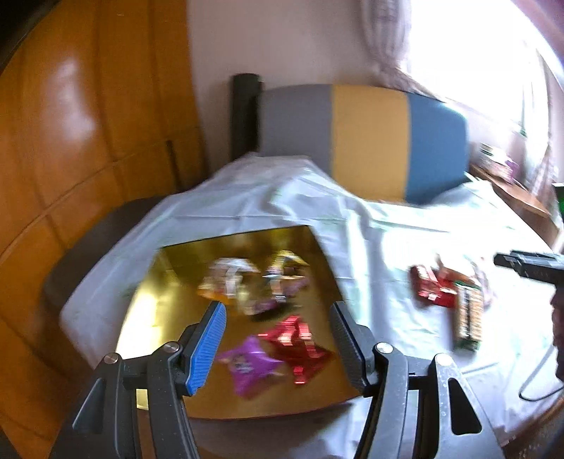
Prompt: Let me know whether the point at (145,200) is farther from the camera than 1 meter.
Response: nope

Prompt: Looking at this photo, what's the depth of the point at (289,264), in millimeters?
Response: 306 millimeters

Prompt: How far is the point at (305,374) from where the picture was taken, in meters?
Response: 0.201 meters

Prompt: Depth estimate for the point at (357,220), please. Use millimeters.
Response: 446 millimeters

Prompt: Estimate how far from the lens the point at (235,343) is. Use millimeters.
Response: 254 millimeters

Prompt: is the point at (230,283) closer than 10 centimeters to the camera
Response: nope

